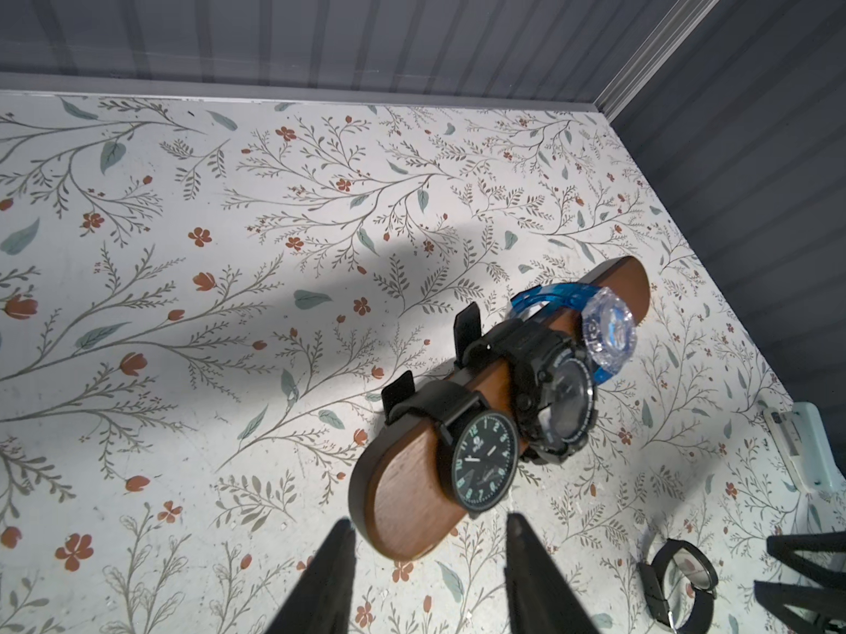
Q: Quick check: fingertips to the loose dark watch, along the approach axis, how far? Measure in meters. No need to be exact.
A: 0.15 m
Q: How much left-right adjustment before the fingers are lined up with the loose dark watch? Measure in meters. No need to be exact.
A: Right 0.25 m
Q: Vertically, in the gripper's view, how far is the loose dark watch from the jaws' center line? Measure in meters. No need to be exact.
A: Down 0.28 m
